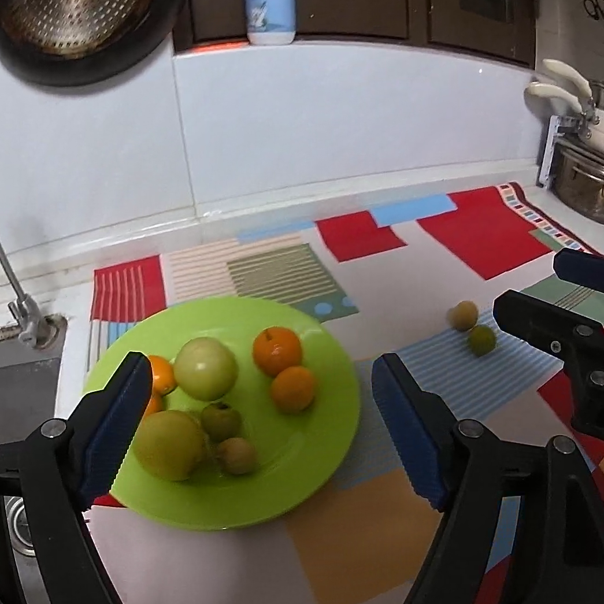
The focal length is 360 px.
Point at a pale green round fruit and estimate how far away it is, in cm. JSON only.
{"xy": [206, 366], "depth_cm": 25.1}
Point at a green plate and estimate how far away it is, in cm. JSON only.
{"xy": [302, 449], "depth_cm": 21.9}
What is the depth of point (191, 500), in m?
0.186
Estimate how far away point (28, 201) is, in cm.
36.1
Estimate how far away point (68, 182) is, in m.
0.369
